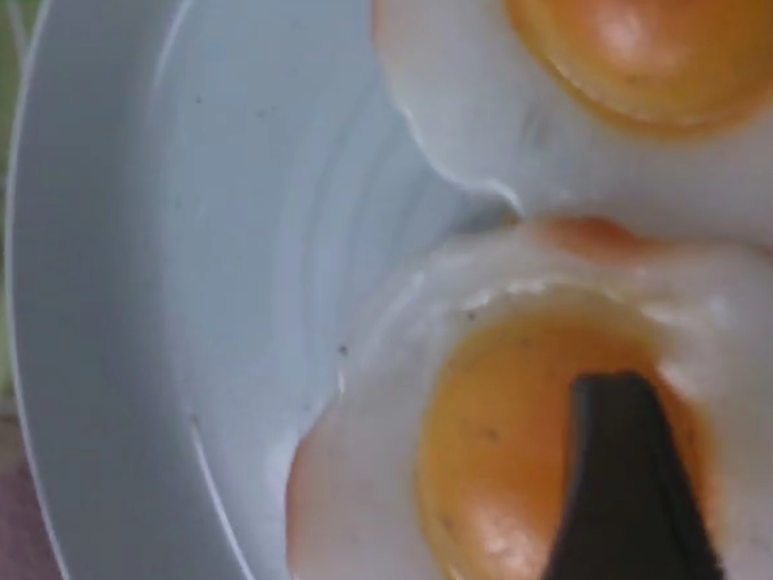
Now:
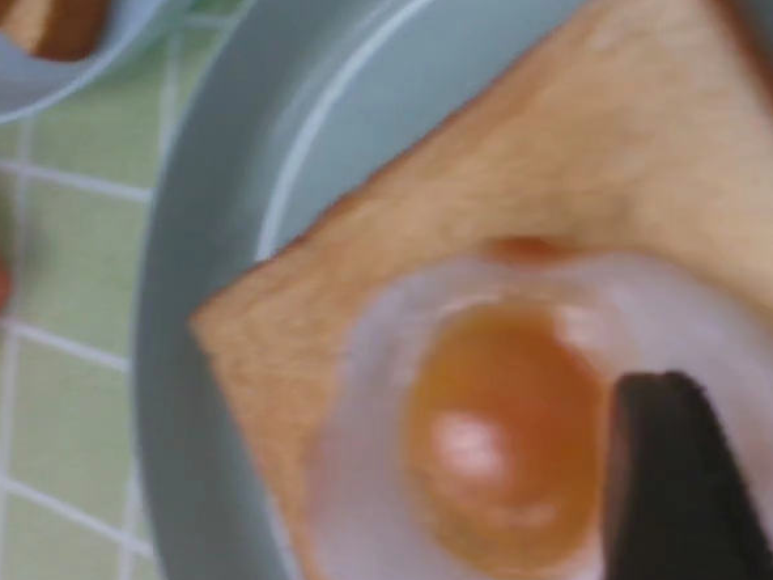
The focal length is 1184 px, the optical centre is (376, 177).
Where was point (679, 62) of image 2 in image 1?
out of view
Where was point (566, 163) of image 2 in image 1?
out of view
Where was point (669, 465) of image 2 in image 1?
on the gripper
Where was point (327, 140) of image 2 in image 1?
out of view
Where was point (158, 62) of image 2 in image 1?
out of view
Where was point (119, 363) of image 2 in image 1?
out of view
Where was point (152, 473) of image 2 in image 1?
out of view
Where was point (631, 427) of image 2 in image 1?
on the gripper
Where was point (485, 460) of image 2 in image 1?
out of view
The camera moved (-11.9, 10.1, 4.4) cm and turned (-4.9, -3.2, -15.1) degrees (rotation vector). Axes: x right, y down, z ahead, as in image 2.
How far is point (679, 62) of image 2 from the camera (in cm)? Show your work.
Match in image 1: out of view, so can't triangulate
Depth ≈ 17.2 cm
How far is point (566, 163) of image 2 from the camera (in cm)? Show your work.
Match in image 1: out of view, so can't triangulate
Depth ≈ 18.3 cm
